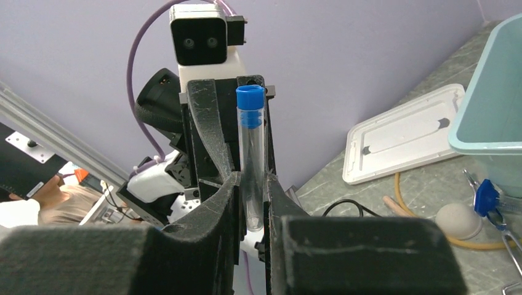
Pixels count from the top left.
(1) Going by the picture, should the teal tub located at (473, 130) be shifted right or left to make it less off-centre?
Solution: left
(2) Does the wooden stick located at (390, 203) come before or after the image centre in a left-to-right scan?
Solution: after
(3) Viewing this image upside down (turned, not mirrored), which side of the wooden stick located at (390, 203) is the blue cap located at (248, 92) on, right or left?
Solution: right
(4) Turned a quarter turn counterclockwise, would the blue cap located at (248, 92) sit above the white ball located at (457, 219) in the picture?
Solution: no
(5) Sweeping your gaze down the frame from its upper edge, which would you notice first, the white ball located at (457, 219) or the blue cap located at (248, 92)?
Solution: the blue cap
